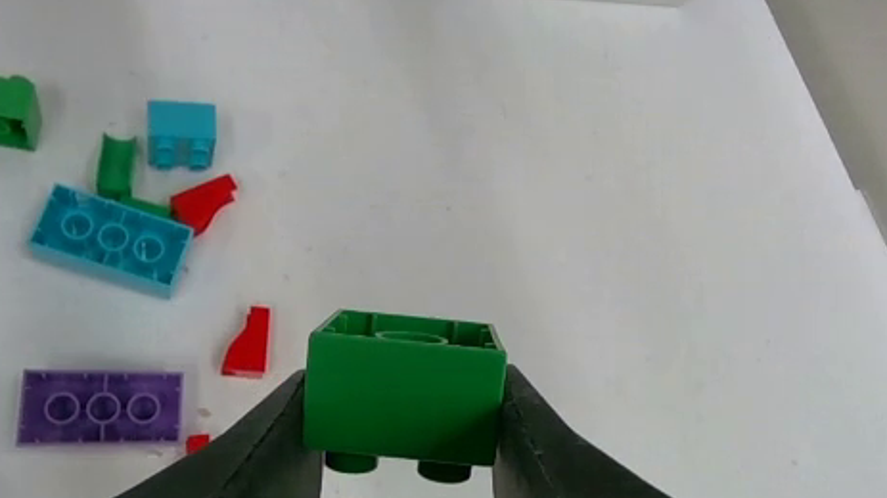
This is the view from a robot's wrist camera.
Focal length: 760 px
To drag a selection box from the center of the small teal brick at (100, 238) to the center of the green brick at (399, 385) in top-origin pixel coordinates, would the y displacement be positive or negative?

Positive

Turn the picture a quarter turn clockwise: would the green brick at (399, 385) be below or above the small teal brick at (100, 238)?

Below

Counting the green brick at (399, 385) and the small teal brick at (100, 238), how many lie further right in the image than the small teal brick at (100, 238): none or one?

One

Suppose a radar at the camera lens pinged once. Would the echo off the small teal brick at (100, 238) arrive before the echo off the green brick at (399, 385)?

No

